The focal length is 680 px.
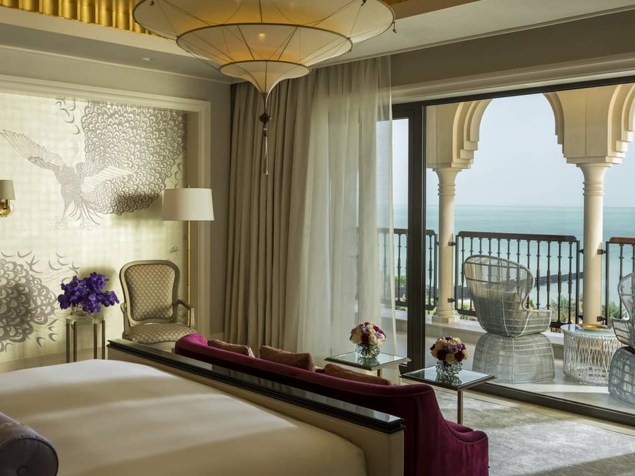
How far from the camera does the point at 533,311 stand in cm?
524

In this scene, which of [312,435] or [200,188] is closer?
[312,435]

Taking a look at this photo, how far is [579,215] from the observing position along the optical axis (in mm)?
5529

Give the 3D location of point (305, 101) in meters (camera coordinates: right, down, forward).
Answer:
(-0.11, -1.17, 5.78)

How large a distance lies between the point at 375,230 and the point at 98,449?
11.5 feet

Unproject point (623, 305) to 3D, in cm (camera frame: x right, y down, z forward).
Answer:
(209, 46, 472)

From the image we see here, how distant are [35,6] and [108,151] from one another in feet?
4.34

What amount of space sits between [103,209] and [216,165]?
1191mm

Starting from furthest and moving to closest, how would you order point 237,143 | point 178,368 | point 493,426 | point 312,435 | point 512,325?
point 237,143
point 512,325
point 493,426
point 178,368
point 312,435

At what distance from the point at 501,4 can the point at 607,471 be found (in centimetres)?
267

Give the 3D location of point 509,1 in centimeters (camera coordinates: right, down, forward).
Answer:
(110, -135, 393)

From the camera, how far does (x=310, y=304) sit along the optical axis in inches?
227

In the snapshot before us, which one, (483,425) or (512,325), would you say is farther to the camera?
(512,325)

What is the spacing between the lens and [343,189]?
559 centimetres

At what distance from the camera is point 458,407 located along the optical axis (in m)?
3.75

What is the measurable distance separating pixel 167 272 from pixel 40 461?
13.4 feet

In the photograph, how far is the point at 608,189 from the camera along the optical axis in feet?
17.7

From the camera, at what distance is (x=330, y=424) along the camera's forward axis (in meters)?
2.49

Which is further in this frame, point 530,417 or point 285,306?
point 285,306

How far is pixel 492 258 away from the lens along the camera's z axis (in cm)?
531

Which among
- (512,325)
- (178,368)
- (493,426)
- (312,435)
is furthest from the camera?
(512,325)

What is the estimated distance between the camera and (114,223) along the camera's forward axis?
18.9ft

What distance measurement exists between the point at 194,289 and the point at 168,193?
109 cm
